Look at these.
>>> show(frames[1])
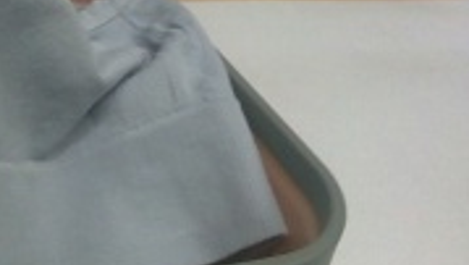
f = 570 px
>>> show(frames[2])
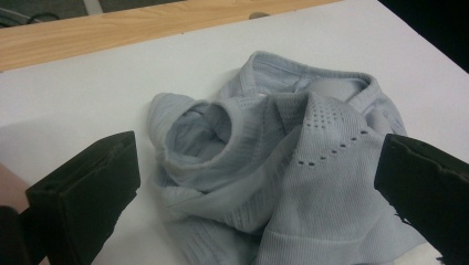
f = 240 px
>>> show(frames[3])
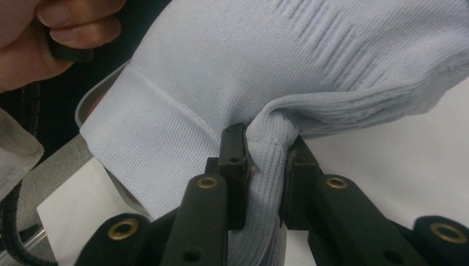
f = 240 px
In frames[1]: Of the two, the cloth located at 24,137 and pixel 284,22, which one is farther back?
Pixel 284,22
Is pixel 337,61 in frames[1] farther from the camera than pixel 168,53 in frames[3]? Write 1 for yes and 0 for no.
1
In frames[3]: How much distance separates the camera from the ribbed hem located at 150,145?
About 13.4 centimeters
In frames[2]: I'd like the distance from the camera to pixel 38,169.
About 20.3 centimeters
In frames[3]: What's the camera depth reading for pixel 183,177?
About 11.9 centimeters
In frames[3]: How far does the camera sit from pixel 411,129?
About 24.4 centimeters
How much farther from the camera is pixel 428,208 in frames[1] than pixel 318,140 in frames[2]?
21.3 centimeters
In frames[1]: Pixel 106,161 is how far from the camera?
About 20.5 centimeters
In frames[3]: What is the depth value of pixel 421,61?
About 8.2 centimeters
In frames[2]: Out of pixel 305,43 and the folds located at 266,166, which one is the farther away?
Pixel 305,43
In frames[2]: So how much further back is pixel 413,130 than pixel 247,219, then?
About 14.1 centimeters
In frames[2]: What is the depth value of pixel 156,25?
About 35.1 centimeters
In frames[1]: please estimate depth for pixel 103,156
About 20.5 centimeters
